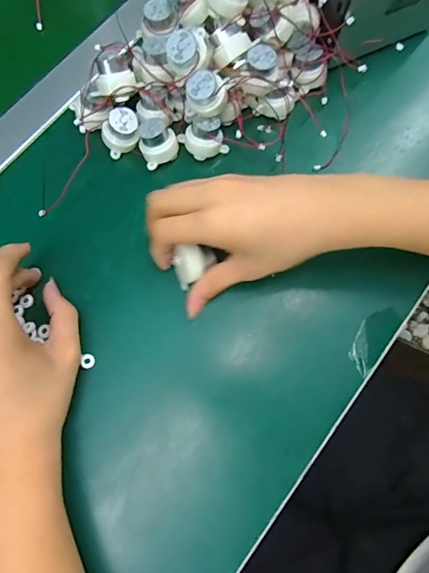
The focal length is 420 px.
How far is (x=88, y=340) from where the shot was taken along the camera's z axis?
326 millimetres

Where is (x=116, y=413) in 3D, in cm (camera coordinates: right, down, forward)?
(-7.5, 9.8, 32.2)

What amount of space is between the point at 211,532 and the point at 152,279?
0.678 ft

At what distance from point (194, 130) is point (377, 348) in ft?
0.761

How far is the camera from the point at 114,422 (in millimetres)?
318

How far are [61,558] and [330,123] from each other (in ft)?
1.322

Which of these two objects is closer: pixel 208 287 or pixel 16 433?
pixel 16 433

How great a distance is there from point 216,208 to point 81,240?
0.435 feet

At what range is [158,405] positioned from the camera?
13.37 inches

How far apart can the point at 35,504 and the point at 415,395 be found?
38.5 cm

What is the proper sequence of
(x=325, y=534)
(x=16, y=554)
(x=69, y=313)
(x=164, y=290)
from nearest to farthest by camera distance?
(x=16, y=554) → (x=69, y=313) → (x=164, y=290) → (x=325, y=534)

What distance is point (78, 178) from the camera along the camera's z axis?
0.365m

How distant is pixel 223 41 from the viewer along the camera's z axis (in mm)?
337

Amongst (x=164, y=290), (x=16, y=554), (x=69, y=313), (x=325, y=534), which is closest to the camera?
(x=16, y=554)

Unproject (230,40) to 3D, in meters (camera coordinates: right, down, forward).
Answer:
(0.012, -0.197, 0.336)

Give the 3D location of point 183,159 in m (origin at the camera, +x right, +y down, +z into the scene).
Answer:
(-0.028, -0.112, 0.368)

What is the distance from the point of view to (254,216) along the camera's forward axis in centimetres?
28.1

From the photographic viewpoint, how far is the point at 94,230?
1.154 feet

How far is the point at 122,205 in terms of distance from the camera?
356mm

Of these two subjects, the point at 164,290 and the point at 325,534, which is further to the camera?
the point at 325,534

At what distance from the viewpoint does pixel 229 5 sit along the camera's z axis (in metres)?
0.326

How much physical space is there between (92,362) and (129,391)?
3.7 centimetres

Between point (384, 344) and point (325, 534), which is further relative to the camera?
point (325, 534)
